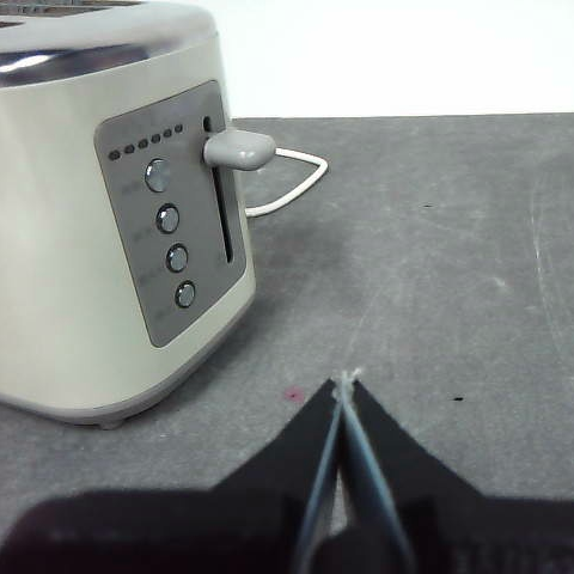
Question: If the end effector wanted to touch the button located at (157, 176), how should it shift along each of its own axes?
Answer: Move the gripper 84 mm to the left, 31 mm up and 122 mm forward.

Question: Would moving the gripper 200 mm in its pointing direction leave it still before the toaster located at (90, 227)?
Answer: No.

Question: Give the horizontal offset in the image from the fingertips to the toaster located at (90, 227).
Answer: That's 103 mm to the left.

